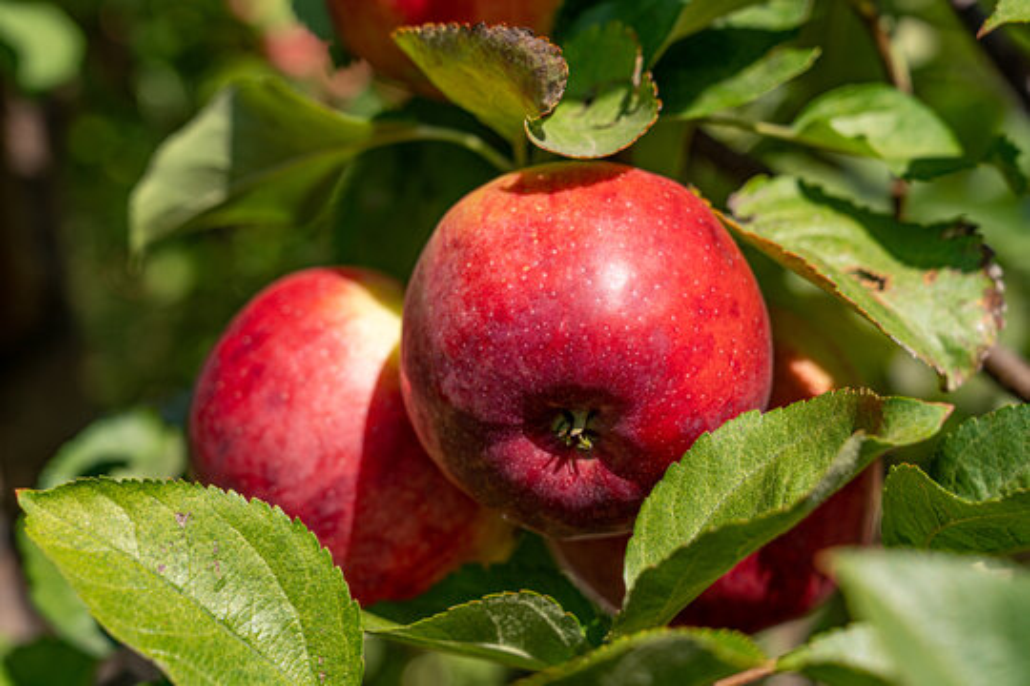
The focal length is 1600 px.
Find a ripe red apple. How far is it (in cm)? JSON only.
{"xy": [576, 342], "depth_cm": 32.2}
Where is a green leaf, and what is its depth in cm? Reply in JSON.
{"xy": [752, 490], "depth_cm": 30.9}
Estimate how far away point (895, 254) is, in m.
0.372
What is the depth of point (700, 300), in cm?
32.9
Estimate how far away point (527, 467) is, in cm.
33.5
